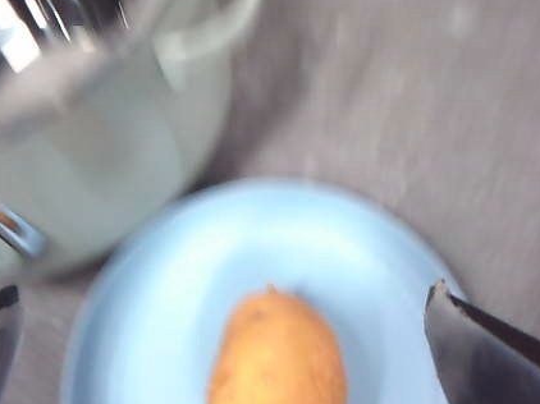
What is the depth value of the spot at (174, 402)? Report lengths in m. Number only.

0.29

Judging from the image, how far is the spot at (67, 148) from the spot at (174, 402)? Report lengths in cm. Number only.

14

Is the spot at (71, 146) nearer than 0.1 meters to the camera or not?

no

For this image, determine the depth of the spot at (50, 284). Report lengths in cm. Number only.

34

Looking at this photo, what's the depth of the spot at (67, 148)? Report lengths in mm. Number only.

240

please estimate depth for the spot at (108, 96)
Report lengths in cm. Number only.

24

